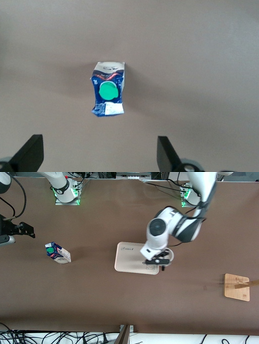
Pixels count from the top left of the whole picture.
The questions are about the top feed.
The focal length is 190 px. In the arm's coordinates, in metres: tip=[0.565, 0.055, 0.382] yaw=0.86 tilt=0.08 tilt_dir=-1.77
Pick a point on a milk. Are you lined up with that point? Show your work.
Milk: at (109, 90)
Where the gripper would land: (114, 87)
Offset right in the picture ≈ -0.009 m
Offset up in the picture ≈ -0.005 m
Picture right, in the arm's axes = (cos(yaw), sin(yaw)) = (cos(0.86), sin(0.86)) = (0.652, 0.758)
Picture up, in the arm's axes = (-sin(yaw), cos(yaw)) = (-0.758, 0.652)
Move = offset right × picture right + offset up × picture up = -0.009 × (0.652, 0.758) + (-0.005) × (-0.758, 0.652) = (-0.002, -0.010) m
Target = tip + move = (0.565, 0.055) + (-0.002, -0.010) = (0.563, 0.045) m
Distance to move = √((-0.002)² + (-0.010)²) = 0.010 m
Lined up (within 0.02 m)? 0.010 < 0.02, so yes
